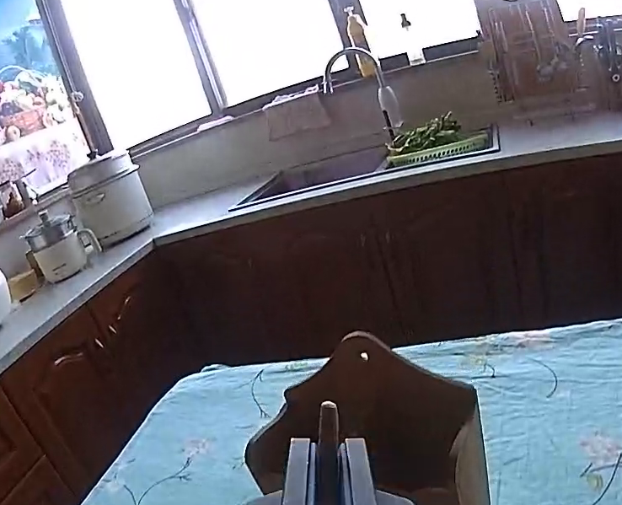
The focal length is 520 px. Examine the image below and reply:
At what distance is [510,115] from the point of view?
1438mm

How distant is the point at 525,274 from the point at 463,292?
165 mm

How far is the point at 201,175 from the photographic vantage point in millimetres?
2017

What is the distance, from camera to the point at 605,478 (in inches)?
12.87

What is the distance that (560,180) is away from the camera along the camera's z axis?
1090 millimetres

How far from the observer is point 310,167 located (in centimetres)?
176.1

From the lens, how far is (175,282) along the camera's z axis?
5.092 feet

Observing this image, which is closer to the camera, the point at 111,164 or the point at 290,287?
the point at 290,287

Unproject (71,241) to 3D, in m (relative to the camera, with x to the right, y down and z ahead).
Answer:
(-0.723, -0.049, 1.452)

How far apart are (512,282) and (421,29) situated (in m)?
0.99

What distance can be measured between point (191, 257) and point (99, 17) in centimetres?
137.1

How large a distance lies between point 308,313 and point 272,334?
0.478 ft

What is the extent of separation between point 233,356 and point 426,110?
1016 mm

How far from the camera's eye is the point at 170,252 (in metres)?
1.52

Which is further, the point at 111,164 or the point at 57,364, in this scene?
the point at 111,164

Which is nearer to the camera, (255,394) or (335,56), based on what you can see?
(255,394)

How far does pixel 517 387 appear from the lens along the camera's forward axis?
1.531 feet

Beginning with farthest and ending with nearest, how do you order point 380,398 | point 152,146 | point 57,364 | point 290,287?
point 152,146
point 290,287
point 57,364
point 380,398

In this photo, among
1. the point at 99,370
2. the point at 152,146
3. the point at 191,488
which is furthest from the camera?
the point at 152,146

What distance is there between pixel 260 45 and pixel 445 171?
109.3cm

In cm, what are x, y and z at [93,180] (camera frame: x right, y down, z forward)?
(-71.2, -25.0, 159.1)

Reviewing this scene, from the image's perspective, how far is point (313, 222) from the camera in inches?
52.37

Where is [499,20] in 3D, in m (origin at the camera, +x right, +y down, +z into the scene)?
(0.536, -0.689, 1.334)
